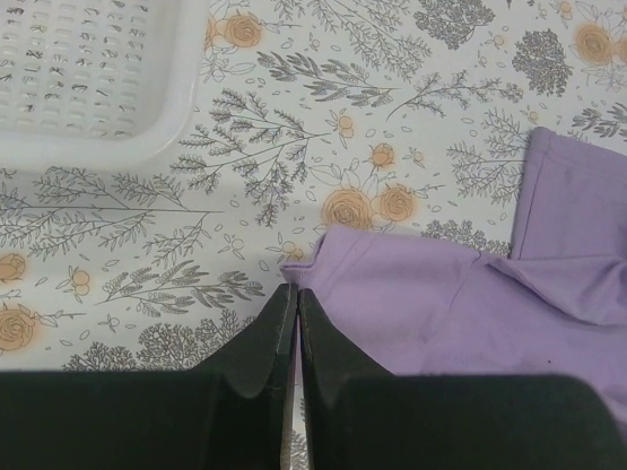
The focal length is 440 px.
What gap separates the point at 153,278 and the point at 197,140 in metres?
0.103

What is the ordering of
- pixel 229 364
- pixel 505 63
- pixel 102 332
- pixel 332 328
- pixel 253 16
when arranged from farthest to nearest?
pixel 505 63 > pixel 253 16 > pixel 102 332 > pixel 332 328 > pixel 229 364

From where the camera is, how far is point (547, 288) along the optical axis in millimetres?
345

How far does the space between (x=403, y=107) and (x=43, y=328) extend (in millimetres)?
306

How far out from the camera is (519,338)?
34.4 cm

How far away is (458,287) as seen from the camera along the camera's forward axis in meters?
0.334

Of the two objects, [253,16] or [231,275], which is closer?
[231,275]

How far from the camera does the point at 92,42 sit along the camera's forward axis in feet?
1.014

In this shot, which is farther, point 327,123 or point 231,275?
point 327,123

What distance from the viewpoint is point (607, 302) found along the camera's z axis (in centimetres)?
35.8

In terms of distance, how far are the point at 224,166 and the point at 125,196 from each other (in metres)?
0.071

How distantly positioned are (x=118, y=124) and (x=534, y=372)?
0.361m

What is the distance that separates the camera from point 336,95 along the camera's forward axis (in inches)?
13.64

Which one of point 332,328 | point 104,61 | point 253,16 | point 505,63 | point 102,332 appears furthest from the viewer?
point 505,63

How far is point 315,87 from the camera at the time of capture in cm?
34.4

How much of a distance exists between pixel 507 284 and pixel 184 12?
291mm

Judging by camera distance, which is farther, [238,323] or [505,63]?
[505,63]

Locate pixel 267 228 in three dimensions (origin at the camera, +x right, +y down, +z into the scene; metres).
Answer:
(-0.034, -0.004, 0.320)

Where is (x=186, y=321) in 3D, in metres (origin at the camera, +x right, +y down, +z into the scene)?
(-0.086, 0.059, 0.299)

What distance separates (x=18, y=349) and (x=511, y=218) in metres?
0.373

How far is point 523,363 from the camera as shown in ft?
1.125

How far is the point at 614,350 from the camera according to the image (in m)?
0.363

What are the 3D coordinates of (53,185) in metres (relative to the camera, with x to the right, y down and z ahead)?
(-0.175, -0.033, 0.291)
